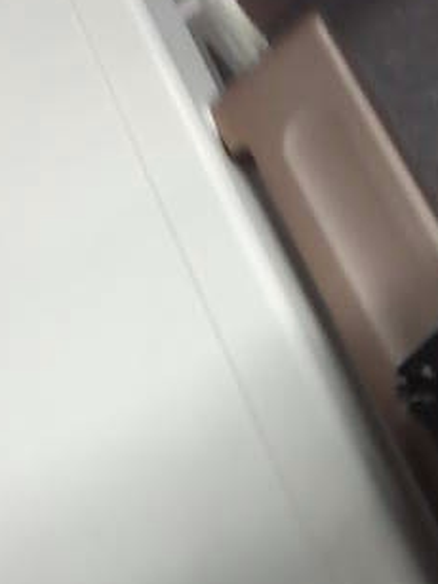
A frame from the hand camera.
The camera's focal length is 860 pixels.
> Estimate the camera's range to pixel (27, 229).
About 0.170m.
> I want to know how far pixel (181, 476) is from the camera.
About 0.142m.
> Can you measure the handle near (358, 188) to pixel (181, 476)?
About 0.059m.
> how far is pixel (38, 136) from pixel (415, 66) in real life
About 0.233m.
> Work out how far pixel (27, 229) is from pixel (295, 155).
About 0.053m.
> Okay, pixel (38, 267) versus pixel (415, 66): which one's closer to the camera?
Pixel (38, 267).
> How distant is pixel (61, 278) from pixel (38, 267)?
About 0.006m.
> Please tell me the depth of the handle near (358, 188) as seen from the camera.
About 0.155m.
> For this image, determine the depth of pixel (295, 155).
About 0.163m.
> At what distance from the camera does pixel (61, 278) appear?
About 0.164m.
